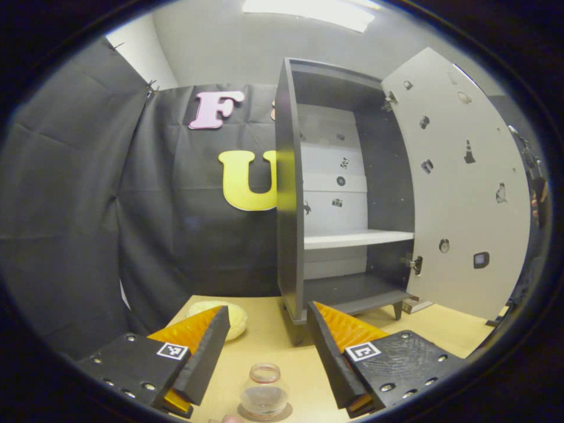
For this image, is the open cabinet at pixel (343,194) less than 1000 mm away from the camera?
a. Yes
b. No
a. Yes
How far does the camera sit from pixel (311,344)?
a. 867 mm
b. 409 mm
c. 1840 mm
b. 409 mm
Is pixel (165,113) in excess of 1900 mm from the lens?
a. No
b. Yes
a. No
In the actual world, the open cabinet at pixel (343,194) is how far from pixel (311,344)?
a. 1874 mm
b. 628 mm
c. 904 mm
d. 1302 mm
b. 628 mm
Camera distance of pixel (157,89)?
a. 545 mm
b. 765 mm
b. 765 mm
Tell me the distance between the camera and pixel (262,336).
a. 1523 mm
b. 2787 mm
c. 832 mm
d. 455 mm
d. 455 mm
how about pixel (150,231), is it farther than 1000 mm from the camera
a. No
b. Yes
a. No
For this image, determine the depth of pixel (346,168).
a. 283 mm
b. 175 mm
c. 742 mm
d. 458 mm
c. 742 mm
